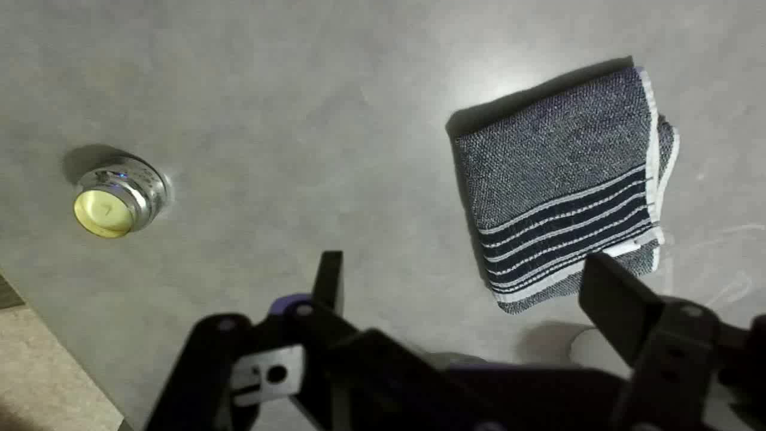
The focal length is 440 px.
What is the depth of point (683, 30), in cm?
43.0
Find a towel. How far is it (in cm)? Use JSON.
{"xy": [567, 165], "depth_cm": 47.8}
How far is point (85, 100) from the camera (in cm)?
46.0
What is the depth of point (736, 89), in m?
0.463
